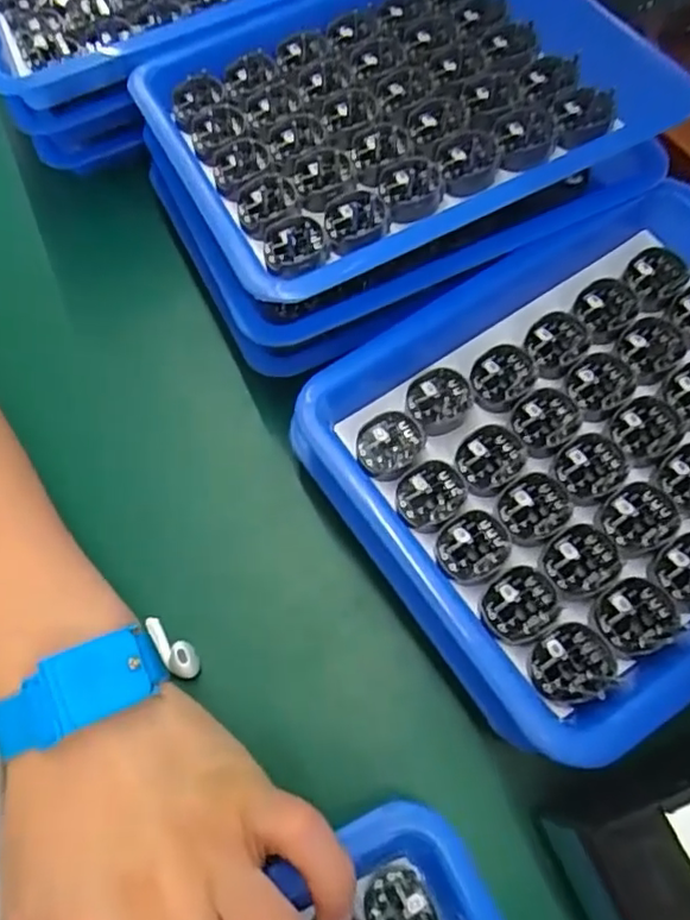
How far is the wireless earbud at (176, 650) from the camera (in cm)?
28.7
